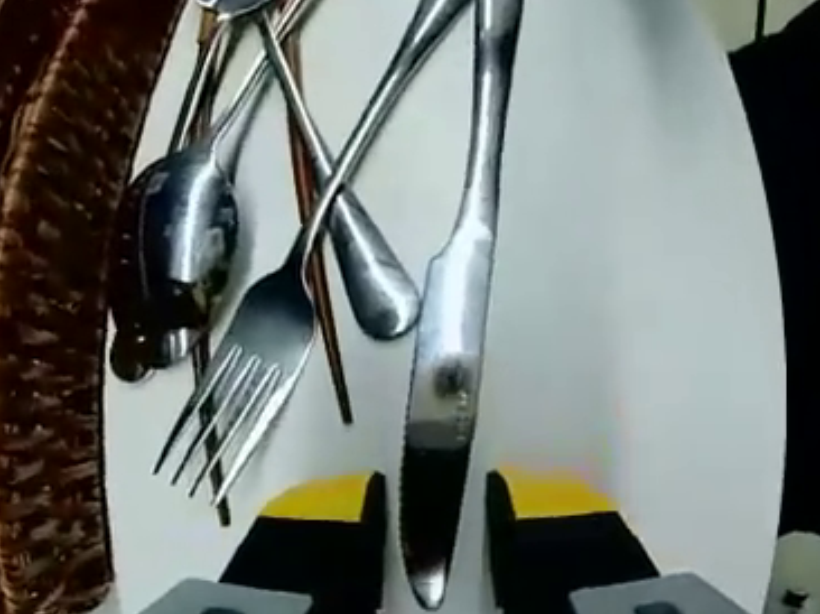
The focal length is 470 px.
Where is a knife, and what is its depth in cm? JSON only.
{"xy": [442, 415], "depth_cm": 13.0}
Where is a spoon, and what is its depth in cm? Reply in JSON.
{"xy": [178, 243], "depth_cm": 13.4}
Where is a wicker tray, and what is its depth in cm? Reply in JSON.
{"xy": [57, 79], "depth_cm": 10.7}
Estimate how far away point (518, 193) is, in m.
0.148
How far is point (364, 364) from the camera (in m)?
0.136
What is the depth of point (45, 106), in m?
0.104
